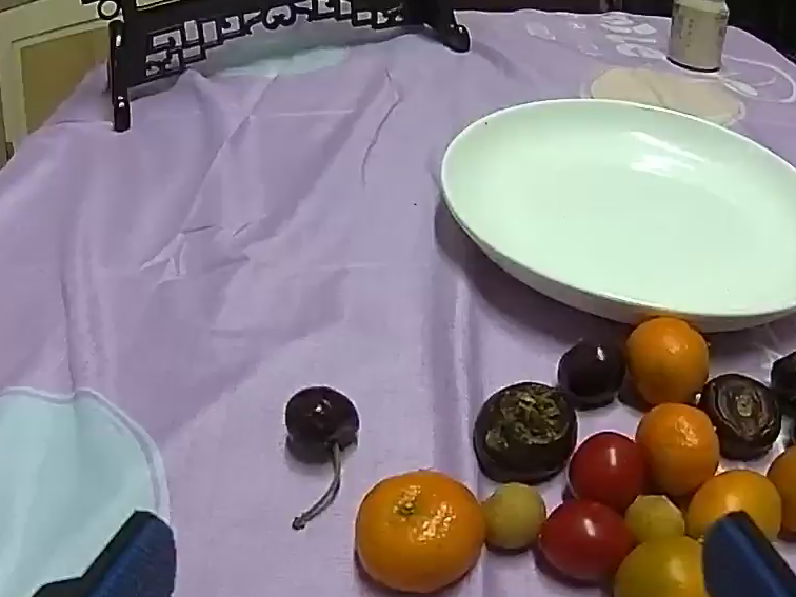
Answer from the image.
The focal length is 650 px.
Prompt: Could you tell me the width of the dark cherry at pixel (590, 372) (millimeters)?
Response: 29 millimeters wide.

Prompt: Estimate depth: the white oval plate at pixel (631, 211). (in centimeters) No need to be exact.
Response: About 40 centimeters from the camera.

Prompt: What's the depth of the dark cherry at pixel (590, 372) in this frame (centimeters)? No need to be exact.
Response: I'd estimate 27 centimeters.

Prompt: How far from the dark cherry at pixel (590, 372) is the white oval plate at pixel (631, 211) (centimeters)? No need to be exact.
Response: It comes to 17 centimeters.

